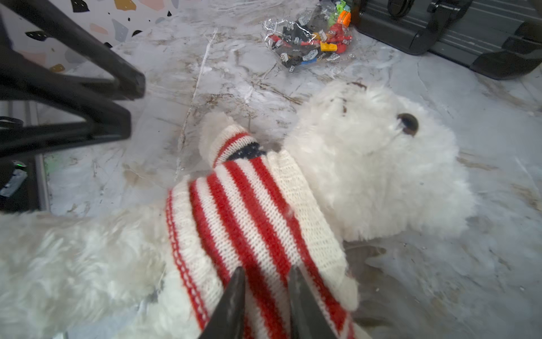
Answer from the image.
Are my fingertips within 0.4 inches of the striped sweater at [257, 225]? no
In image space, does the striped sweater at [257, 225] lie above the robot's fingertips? yes
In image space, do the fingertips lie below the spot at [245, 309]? no
